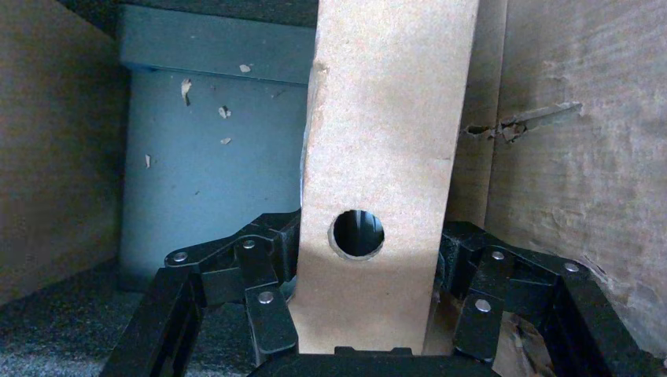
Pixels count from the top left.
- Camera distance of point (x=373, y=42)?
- 11.6 centimetres.
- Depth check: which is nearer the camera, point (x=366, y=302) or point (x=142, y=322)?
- Point (x=142, y=322).
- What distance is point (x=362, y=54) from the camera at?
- 11.7 centimetres.
